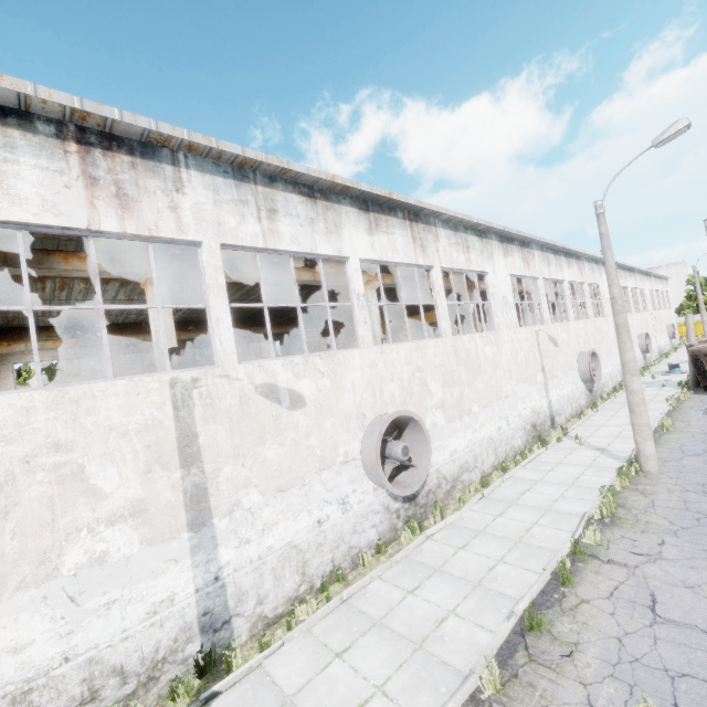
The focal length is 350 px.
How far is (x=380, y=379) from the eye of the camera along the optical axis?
10195 millimetres

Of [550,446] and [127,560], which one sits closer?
[127,560]

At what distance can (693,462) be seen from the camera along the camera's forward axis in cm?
1159

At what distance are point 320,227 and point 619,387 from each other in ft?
91.5

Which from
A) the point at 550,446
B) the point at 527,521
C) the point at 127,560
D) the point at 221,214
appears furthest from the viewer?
the point at 550,446

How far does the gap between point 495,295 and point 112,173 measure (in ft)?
46.1

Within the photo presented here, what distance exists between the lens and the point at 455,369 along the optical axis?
12773 mm

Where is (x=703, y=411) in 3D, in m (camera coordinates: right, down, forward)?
(16.83, 2.79, 17.02)

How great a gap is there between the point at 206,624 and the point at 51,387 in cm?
494

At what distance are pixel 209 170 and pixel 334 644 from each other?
9.74 meters

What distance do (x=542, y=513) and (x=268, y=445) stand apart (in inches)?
311

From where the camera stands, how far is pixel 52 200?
5.79 meters

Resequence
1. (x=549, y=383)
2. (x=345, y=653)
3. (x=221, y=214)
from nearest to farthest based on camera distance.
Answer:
(x=345, y=653)
(x=221, y=214)
(x=549, y=383)

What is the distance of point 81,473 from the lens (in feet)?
18.2

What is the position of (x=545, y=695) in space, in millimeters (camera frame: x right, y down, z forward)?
(2671, 4764, 4926)

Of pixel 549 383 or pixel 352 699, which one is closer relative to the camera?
pixel 352 699

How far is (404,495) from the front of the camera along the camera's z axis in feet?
30.3

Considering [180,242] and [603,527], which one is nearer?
[180,242]

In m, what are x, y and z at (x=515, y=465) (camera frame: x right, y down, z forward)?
(6.33, 4.39, 13.83)

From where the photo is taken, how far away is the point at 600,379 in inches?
856

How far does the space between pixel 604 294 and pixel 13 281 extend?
116 feet

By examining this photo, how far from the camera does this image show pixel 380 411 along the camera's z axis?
10.0 metres

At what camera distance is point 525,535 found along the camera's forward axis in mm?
8977
